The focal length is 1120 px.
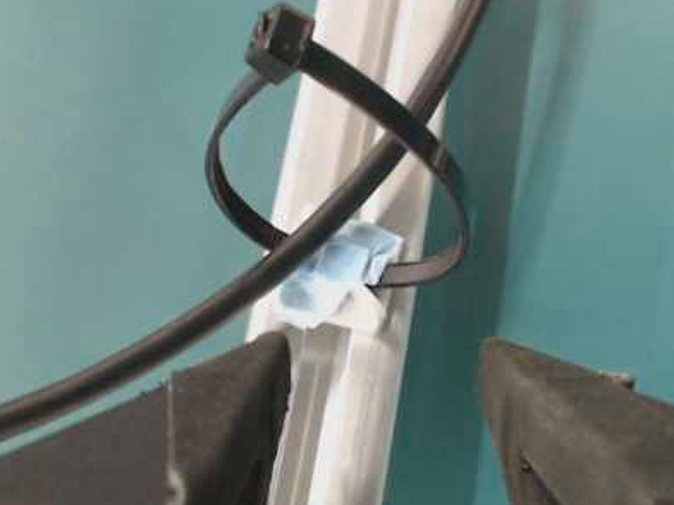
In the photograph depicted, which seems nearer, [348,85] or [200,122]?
[348,85]

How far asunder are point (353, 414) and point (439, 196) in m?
0.07

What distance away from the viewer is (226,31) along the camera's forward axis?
26.5 centimetres

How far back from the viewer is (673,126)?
0.863 feet

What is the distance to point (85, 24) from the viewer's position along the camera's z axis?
263 mm

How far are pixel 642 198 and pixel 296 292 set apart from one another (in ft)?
0.31

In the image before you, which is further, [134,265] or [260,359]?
[134,265]

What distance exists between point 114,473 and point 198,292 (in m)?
0.15

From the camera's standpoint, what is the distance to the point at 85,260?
0.24 metres

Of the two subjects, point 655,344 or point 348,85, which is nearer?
point 348,85

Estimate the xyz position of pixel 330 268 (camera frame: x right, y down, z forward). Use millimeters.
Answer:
(-1, 3, 201)

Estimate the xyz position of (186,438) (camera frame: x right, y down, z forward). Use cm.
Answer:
(-1.3, 1.6, 9.7)

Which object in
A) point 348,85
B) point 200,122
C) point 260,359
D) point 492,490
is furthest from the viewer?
point 200,122

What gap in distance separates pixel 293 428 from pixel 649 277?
9.2 cm

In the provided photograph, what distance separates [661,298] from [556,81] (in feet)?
0.19

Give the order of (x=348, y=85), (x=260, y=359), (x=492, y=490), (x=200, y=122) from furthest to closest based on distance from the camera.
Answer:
(x=200, y=122), (x=492, y=490), (x=348, y=85), (x=260, y=359)

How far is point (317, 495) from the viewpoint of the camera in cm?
19.7

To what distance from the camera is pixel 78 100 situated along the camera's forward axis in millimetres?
254

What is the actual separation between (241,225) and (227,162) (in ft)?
0.18

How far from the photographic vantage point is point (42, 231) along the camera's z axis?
0.24 meters

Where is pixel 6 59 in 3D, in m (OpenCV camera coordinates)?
(-0.075, -0.044, 0.257)

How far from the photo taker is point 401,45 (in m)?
0.24

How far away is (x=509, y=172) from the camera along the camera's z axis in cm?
25.4
